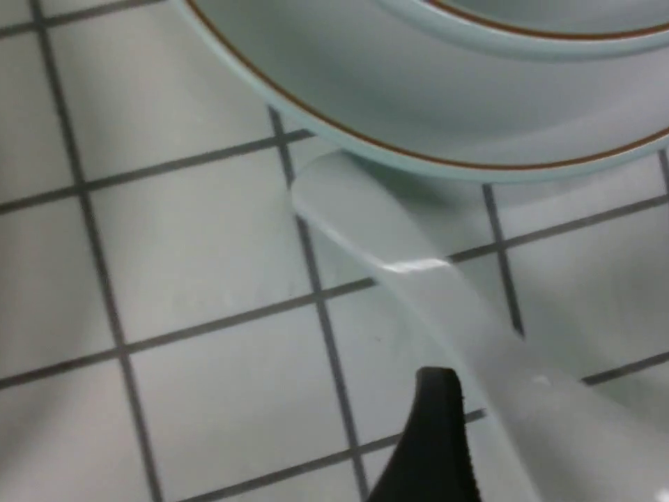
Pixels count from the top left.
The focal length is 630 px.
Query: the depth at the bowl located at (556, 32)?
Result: 5.6 in
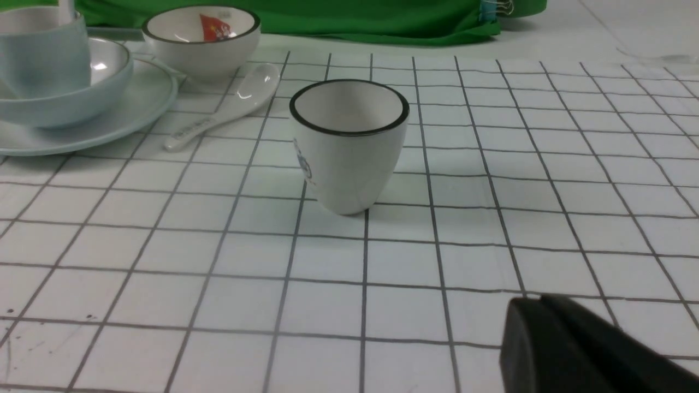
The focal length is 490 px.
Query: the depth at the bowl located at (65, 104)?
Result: 14.7 in
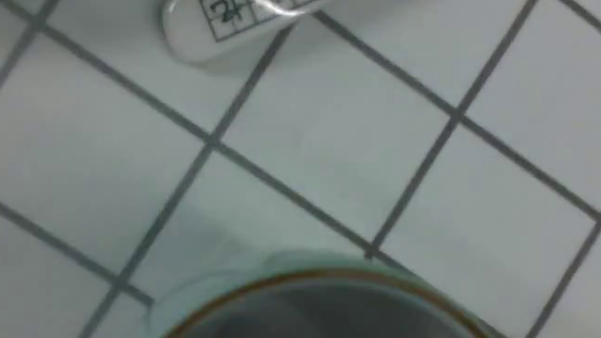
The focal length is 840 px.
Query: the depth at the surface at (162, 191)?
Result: 7.9 in
